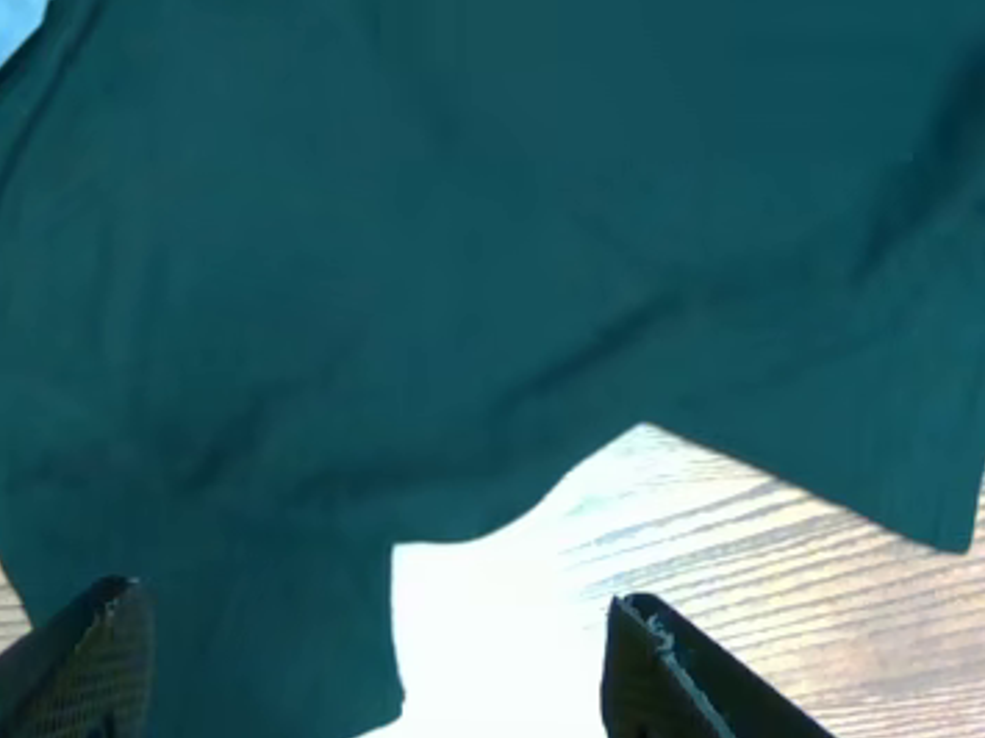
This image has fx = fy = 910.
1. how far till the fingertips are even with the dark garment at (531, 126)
Approx. 40.1 cm
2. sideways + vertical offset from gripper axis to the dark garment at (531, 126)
Right 7.8 cm; down 5.2 cm
